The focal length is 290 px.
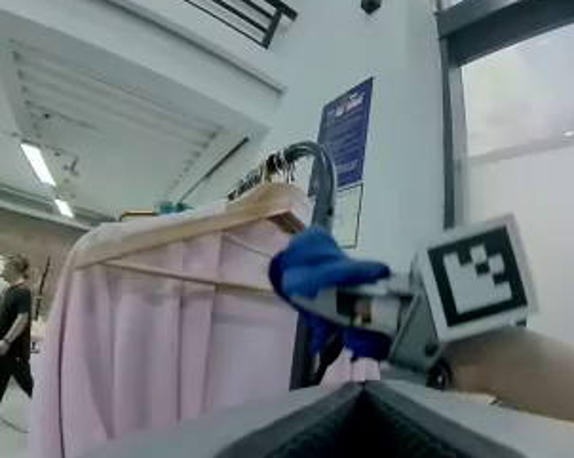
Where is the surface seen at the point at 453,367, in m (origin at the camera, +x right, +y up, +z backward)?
(0.113, -0.099, -0.164)

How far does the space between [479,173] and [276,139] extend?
3.638ft

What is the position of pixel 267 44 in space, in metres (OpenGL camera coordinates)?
(-0.213, 1.437, -2.106)

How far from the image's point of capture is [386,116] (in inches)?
35.06

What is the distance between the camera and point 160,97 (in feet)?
5.441

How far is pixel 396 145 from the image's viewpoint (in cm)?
82.0

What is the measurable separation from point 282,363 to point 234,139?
7.001 feet

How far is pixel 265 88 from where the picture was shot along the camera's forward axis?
1.818m

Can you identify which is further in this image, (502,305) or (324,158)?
(324,158)

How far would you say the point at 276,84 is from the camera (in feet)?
5.922

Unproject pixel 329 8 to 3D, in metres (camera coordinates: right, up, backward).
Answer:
(0.209, 1.503, -1.697)

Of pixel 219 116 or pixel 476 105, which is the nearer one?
pixel 476 105

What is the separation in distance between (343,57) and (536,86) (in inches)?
34.78

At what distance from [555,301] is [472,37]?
48.18 inches

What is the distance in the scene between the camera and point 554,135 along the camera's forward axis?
0.698m

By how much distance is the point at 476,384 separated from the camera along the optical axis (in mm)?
154

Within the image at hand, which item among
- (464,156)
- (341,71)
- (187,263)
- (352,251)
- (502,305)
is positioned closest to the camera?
(502,305)

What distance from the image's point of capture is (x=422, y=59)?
96.7 centimetres

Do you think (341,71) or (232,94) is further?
(232,94)

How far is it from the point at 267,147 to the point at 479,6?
1364 mm

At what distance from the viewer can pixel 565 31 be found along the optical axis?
2.303ft

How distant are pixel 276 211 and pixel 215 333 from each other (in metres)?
0.171

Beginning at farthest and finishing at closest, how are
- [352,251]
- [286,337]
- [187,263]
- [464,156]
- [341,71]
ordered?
[341,71] → [464,156] → [352,251] → [286,337] → [187,263]
